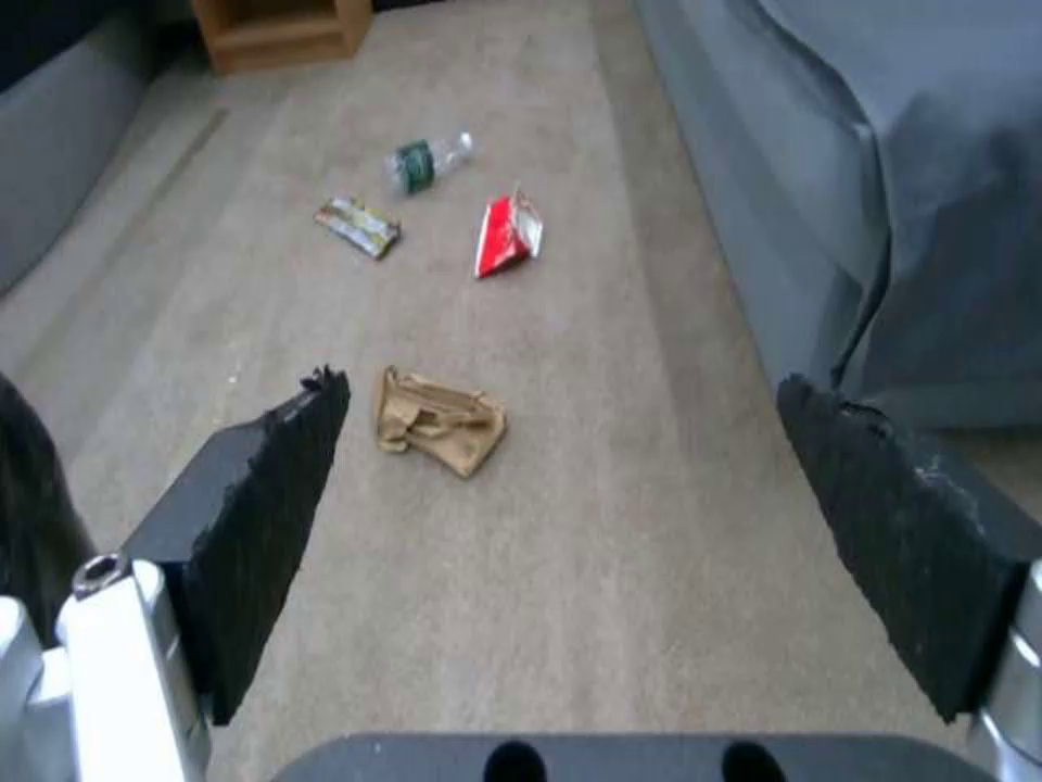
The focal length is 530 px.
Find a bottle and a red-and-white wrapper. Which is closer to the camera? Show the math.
Bottle: pixel (418, 164), depth ≈ 97.4 cm
Red-and-white wrapper: pixel (511, 226), depth ≈ 85.0 cm
Depths: 85.0 < 97.4
Answer: red-and-white wrapper
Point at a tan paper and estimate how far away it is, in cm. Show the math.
Location: (457, 427)
Opposite edges: (376, 401), (497, 443)
Size in the image = sqrt((497 - 376)^2 + (443 - 401)^2) = 128 px
Actual size ≈ 15.2 cm
Depth = focal length * actual size / size in the image = 530 * 15.2 / 128 = 62.9 cm
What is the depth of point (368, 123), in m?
1.212
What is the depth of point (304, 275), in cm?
88.3
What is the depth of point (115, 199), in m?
1.117
